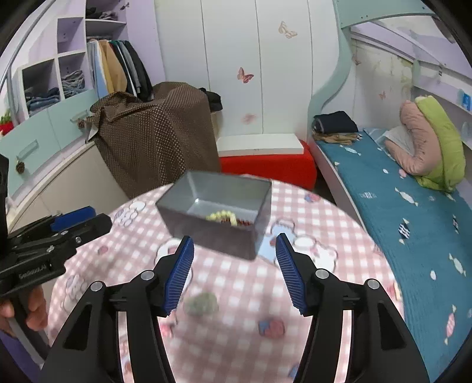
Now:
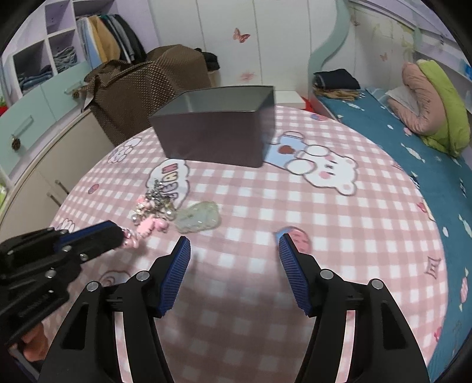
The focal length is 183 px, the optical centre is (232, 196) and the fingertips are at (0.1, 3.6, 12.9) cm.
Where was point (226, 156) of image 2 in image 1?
[224, 247]
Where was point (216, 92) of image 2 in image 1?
[220, 179]
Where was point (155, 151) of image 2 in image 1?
[160, 225]
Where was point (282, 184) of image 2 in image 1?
[269, 280]
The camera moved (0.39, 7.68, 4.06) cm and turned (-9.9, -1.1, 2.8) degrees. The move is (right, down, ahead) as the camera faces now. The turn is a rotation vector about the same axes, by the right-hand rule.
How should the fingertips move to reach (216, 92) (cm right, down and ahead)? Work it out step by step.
Same point in image 1: (220, 179)
Lens distortion: too large to triangulate
Estimated depth ~ 22.4 cm
Right of the camera ~ -2.1 cm
Down from the camera ~ -14.5 cm
Offset = (right, down, depth) - fingertips = (-2.1, -14.5, 22.4) - (0.1, 3.6, 12.9) = (-2.2, -18.1, 9.5) cm
Between the fingers? no
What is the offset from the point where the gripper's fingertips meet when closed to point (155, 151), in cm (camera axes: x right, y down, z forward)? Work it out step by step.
Same point in image 1: (160, 225)
Lens distortion: too large to triangulate
Estimated depth ~ 27.1 cm
Right of the camera ~ -12.3 cm
Down from the camera ~ -7.2 cm
Offset = (right, down, depth) - fingertips = (-12.3, -7.2, 27.1) - (0.1, 3.6, 12.9) = (-12.4, -10.8, 14.2) cm
Between the fingers? no
